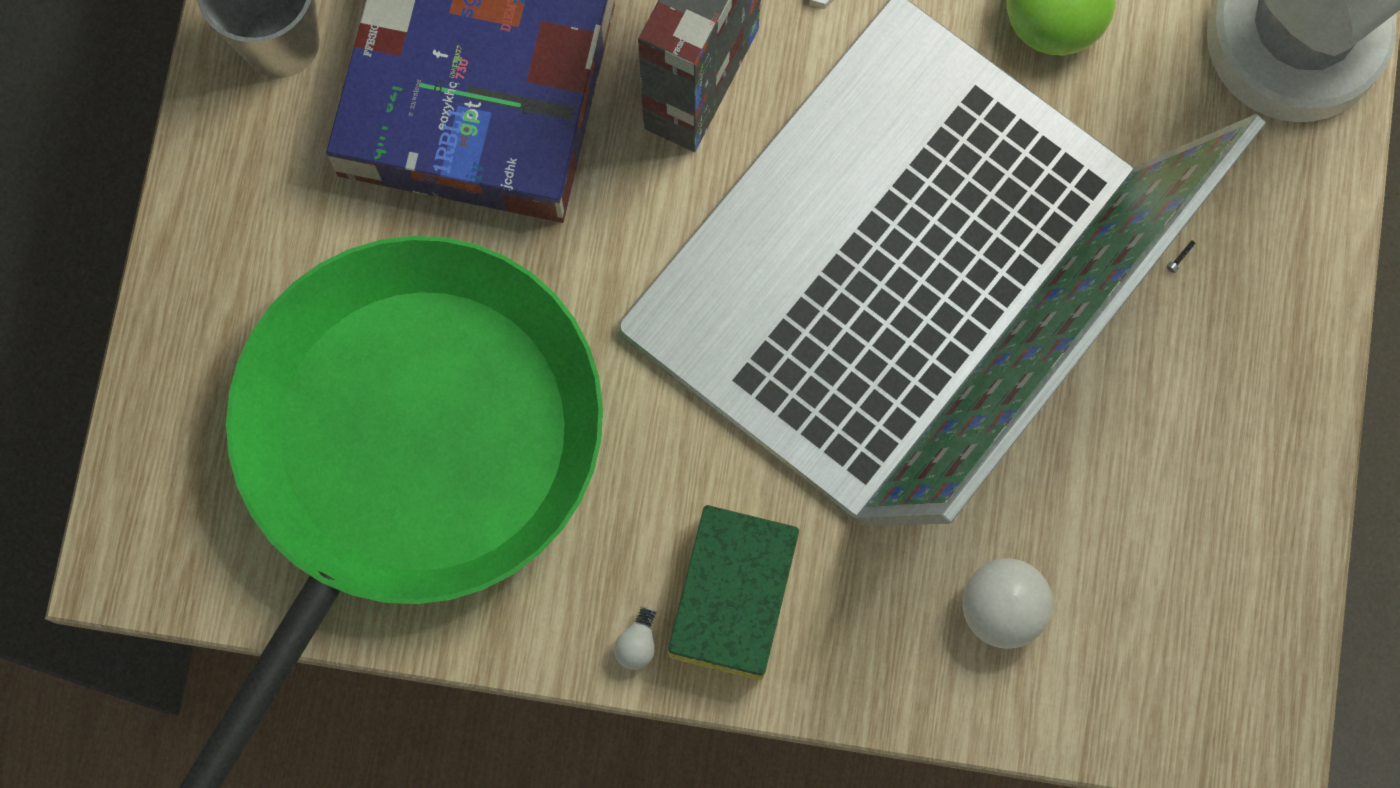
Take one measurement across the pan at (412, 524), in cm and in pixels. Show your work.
True span ~ 19.5 cm
Edges: (245, 503), (550, 542)
Apparent span = sqrt((550 - 245)**2 + (542 - 503)**2) = 307 px
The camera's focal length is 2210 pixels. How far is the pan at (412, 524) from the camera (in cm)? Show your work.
Depth = focal length * true span / apparent span = 2210 * 19.5 / 307 = 140.4 cm
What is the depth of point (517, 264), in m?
1.429
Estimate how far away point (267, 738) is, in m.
2.327
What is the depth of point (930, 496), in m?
1.293
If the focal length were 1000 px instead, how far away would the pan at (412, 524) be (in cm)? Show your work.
Depth = focal length * true span / apparent span = 1000 * 19.5 / 307 = 63.5 cm
